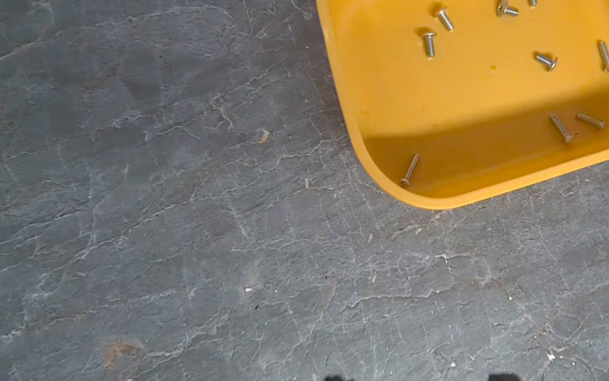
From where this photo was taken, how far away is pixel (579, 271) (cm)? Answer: 26.9 cm.
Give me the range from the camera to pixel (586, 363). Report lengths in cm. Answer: 26.3 cm.
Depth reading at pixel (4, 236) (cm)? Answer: 28.7 cm.
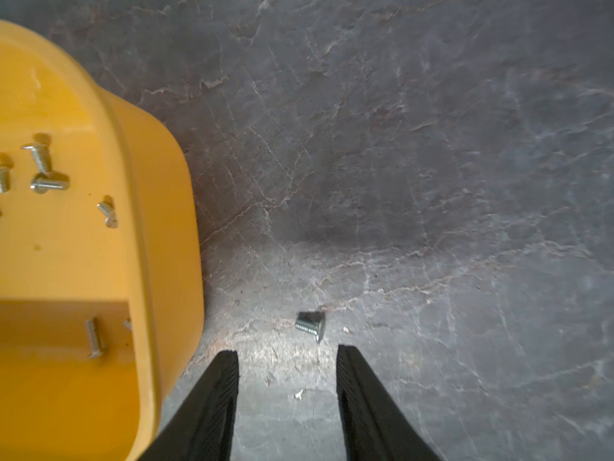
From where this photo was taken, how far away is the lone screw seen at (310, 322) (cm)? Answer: 14.7 cm.
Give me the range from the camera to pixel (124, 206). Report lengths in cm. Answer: 7.7 cm.
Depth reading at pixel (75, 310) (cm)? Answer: 15.7 cm.
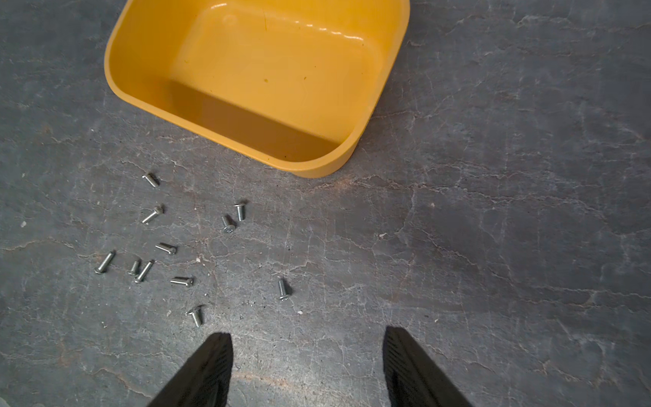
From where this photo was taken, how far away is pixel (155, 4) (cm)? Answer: 24.6 cm.
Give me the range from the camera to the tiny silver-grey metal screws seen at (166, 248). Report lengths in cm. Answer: 24.4 cm.
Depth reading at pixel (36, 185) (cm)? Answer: 28.7 cm.
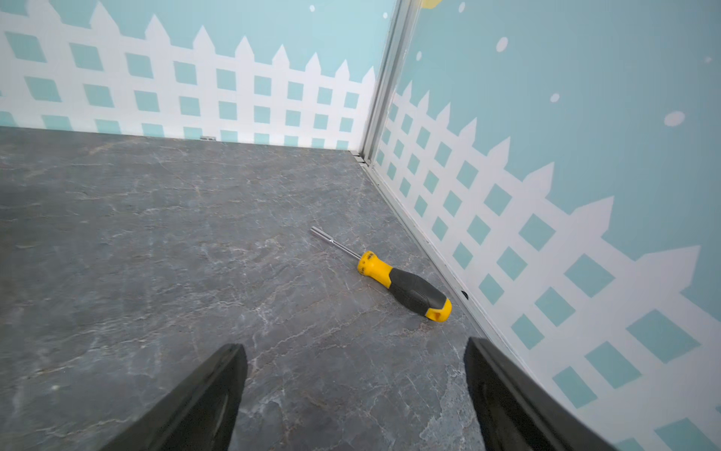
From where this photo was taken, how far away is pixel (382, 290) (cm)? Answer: 29.1 cm.
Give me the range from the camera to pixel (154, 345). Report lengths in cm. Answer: 19.6 cm.
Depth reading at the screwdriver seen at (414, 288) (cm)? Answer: 26.6 cm.
